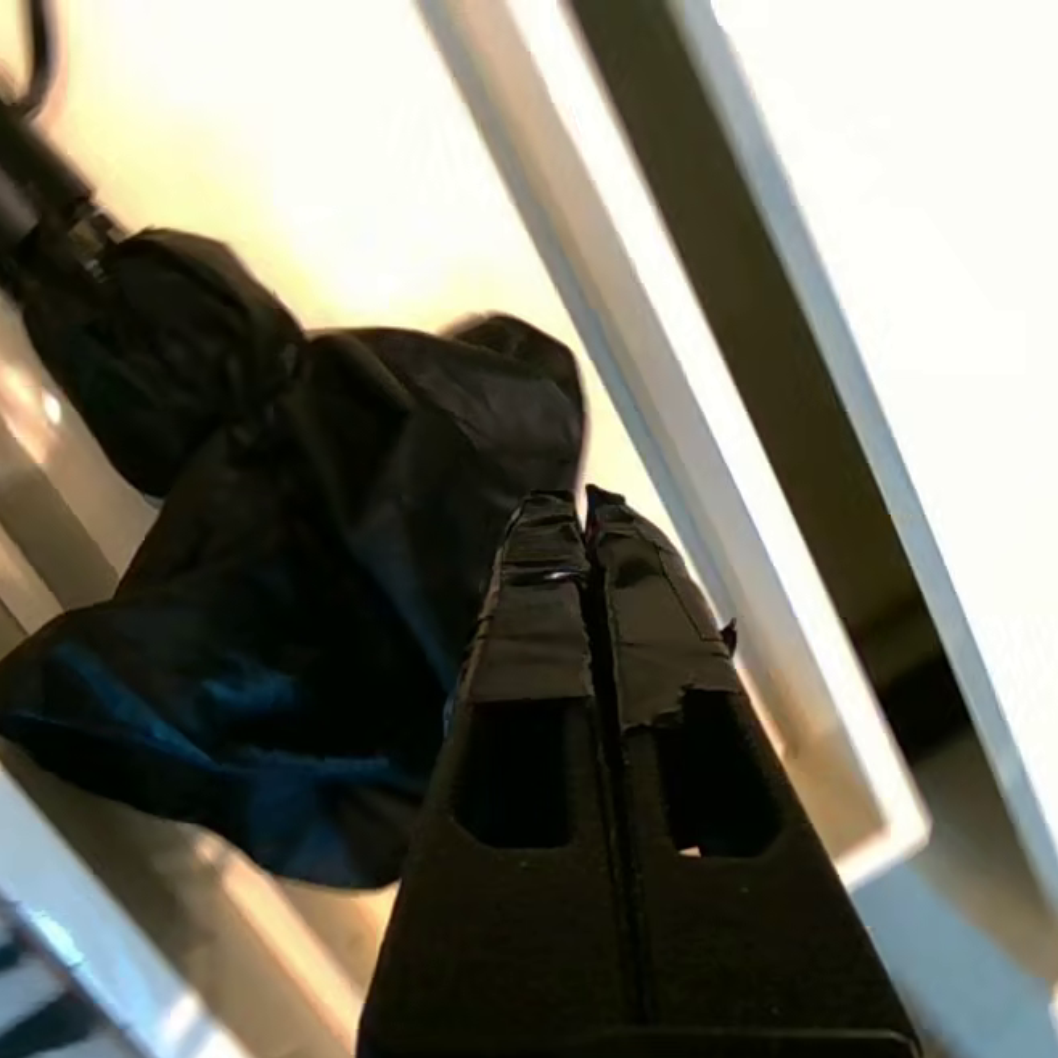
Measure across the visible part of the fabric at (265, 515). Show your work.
True size ≈ 12.5 cm
Edge pixels: (187, 820), (312, 334)
Size in the image = √((312 - 187)² + (820 - 334)²) = 502 px
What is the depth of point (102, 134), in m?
0.290
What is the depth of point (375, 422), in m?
0.246
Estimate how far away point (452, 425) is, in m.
0.243
